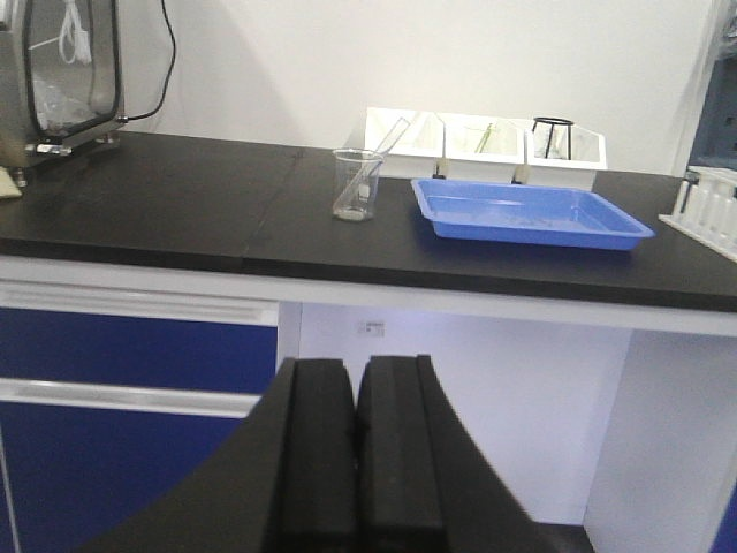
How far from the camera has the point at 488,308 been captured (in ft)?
2.353

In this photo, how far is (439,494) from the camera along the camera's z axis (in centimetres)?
7.6

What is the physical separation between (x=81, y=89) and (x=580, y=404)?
1179 millimetres

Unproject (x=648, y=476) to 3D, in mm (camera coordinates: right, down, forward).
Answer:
(530, 405, 1029)

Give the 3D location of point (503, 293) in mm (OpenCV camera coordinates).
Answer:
(185, 51, 706)

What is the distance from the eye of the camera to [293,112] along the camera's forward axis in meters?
1.361

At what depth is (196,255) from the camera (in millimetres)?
696

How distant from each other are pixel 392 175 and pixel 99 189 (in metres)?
0.536

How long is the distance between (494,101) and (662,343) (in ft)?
2.128

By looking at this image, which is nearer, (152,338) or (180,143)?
(152,338)

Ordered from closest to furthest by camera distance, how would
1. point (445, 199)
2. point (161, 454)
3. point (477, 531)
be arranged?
point (477, 531) → point (161, 454) → point (445, 199)

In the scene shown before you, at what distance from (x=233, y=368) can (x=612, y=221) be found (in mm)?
617

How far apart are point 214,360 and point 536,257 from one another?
0.456 m

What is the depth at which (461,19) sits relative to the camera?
1.281 meters

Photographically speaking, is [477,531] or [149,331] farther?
[149,331]

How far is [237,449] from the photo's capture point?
0.086m

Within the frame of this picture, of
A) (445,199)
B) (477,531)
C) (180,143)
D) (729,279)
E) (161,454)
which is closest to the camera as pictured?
(477,531)

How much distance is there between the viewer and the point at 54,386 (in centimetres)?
78.0

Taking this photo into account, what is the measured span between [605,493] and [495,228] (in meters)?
0.742

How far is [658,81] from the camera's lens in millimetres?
1310

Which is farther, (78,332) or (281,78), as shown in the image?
(281,78)

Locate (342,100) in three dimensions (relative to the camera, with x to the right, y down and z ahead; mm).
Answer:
(-31, -361, 1349)

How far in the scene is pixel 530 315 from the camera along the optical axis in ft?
2.362
